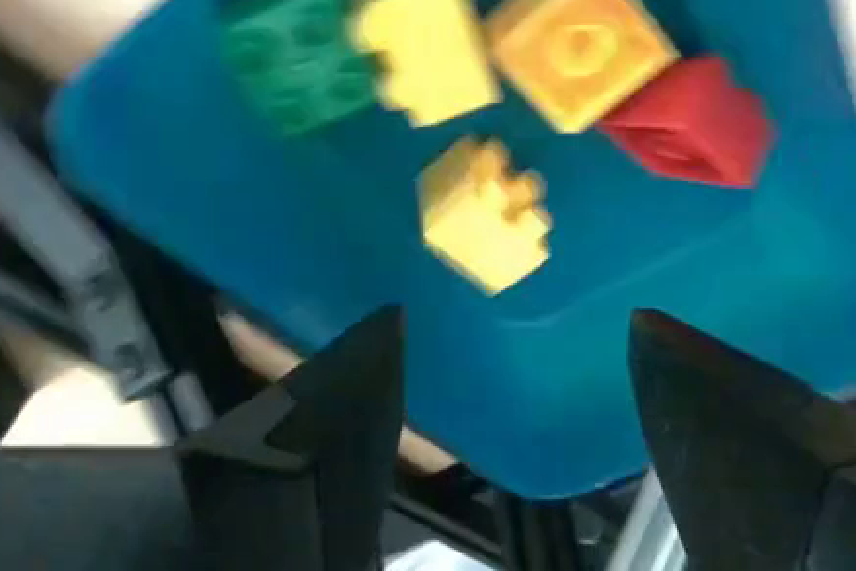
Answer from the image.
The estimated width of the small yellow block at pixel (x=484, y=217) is 31 millimetres.
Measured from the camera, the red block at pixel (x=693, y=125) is 155 millimetres away.
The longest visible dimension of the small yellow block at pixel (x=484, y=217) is 44 millimetres.
